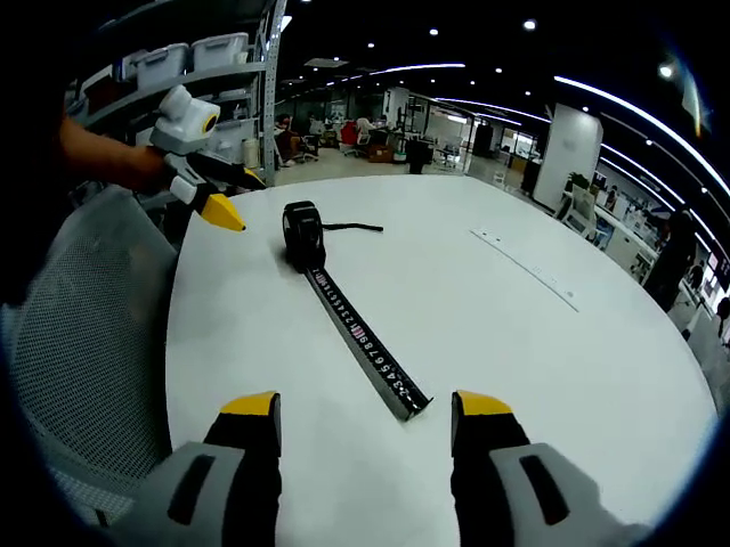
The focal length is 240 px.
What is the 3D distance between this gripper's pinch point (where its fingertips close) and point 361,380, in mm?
88

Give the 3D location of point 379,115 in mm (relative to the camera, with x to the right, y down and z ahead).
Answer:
(268, -4285, 5173)

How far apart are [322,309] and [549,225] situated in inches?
32.16

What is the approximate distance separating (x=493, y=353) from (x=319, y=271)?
0.239 m

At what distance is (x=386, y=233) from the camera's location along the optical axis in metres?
0.439

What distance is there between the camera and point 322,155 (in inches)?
181.20

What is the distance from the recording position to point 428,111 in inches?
191.24

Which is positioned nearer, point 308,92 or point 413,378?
point 413,378

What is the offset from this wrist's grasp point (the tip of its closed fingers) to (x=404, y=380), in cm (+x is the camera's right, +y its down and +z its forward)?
(2.7, 2.4, 7.2)

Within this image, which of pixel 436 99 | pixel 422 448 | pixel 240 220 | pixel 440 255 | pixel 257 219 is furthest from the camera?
pixel 436 99

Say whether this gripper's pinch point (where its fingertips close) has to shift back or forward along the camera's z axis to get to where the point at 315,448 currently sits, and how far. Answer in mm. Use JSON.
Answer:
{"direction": "forward", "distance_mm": 27}

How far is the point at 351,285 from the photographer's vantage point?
31.2 centimetres

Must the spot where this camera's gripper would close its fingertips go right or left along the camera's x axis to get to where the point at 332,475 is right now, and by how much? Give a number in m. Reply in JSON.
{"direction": "left", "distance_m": 0.031}

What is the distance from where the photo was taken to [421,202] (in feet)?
1.968

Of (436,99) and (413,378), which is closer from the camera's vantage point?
(413,378)

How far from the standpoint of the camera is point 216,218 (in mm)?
194

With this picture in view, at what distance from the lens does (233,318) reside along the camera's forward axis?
24.6 cm

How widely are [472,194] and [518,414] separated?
0.759 m

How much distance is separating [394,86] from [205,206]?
23.067 feet

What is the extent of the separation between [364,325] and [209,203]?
7.81 inches

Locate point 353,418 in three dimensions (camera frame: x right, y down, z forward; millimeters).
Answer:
(-13, 114, 177)

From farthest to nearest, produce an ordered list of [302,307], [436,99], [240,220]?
[436,99] → [302,307] → [240,220]

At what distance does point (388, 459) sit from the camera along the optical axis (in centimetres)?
15.0

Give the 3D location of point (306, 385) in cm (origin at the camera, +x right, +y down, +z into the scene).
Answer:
(-5.6, 9.3, 19.7)

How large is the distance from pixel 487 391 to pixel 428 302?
13.5cm

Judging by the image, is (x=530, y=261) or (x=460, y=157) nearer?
(x=530, y=261)

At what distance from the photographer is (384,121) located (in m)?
4.785
